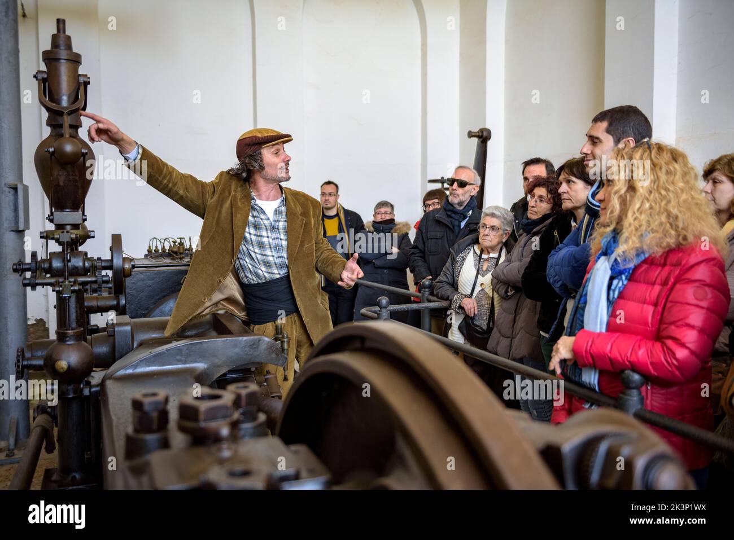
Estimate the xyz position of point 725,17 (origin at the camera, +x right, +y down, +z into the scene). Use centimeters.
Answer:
(222, -156, 375)

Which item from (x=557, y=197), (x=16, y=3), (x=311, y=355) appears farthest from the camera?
(x=16, y=3)

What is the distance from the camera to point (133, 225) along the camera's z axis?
6.27 m

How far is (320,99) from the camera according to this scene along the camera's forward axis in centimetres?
699

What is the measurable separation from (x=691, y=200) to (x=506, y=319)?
156cm

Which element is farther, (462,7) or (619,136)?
(462,7)

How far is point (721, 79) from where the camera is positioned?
149 inches

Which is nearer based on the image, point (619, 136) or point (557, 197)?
point (619, 136)

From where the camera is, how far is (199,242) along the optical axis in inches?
110

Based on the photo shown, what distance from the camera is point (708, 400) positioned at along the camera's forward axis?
183cm

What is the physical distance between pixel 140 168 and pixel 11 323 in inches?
68.1

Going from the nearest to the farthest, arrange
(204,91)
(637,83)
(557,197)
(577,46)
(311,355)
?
(311,355) < (557,197) < (637,83) < (577,46) < (204,91)

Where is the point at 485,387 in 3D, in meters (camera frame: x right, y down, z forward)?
(0.13, 0.13, 0.67)

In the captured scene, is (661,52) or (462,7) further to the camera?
(462,7)

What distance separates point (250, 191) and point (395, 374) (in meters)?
2.34

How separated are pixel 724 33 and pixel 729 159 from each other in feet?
5.68

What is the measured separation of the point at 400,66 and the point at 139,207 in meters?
3.45

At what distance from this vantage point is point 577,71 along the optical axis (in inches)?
215

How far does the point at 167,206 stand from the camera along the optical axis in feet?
21.0

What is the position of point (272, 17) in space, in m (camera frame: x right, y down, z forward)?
(-1.02, -2.71, 6.52)

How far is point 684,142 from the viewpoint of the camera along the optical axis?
13.3 feet

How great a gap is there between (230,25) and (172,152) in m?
1.52

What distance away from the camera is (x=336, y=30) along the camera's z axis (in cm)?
700
